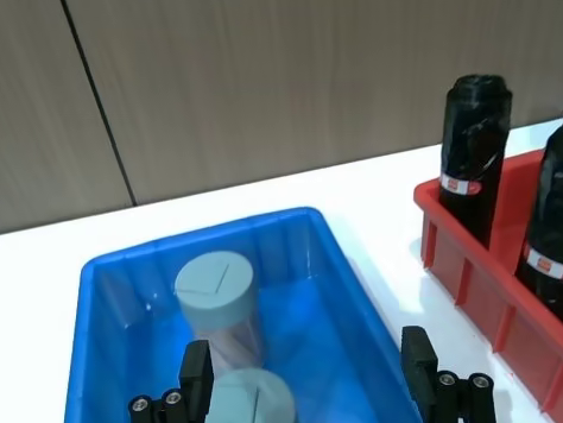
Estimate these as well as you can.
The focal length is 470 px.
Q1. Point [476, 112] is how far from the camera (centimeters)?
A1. approx. 29.6 centimeters

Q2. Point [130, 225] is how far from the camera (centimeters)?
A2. approx. 49.6 centimeters

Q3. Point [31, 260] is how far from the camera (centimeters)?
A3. approx. 46.1 centimeters

